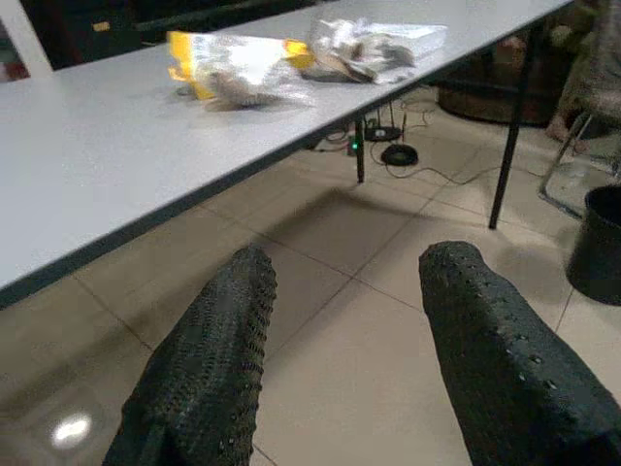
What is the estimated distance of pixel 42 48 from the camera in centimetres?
124.1

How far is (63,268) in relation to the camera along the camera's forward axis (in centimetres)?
27.6

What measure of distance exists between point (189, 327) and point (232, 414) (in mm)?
16

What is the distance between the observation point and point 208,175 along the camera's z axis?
35.7cm

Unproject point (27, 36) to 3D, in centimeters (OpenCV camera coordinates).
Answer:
(-78.8, -53.3, 108.9)

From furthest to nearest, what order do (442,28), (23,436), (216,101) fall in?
(23,436) → (442,28) → (216,101)

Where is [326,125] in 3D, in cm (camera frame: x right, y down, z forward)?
(1.3, -11.5, 43.6)

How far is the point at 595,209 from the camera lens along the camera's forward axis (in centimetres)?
112.2

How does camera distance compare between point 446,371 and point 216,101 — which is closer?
point 446,371

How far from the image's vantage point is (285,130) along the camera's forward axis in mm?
424

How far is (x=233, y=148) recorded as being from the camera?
40.1cm

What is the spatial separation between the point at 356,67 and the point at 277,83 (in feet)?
0.428

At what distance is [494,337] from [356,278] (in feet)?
3.884

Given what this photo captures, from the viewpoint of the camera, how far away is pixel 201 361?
2.37 inches

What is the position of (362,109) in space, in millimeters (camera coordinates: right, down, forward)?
(57, -146, 476)

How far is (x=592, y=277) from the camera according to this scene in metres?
1.066

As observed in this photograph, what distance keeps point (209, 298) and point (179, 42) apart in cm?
56.9

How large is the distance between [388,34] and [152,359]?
577 mm

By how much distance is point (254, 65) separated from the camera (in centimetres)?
46.1

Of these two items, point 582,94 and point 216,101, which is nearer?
point 216,101

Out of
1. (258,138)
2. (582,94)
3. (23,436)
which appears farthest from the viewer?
(582,94)

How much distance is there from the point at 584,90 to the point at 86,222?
1438 millimetres

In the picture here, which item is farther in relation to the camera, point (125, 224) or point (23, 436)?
point (23, 436)
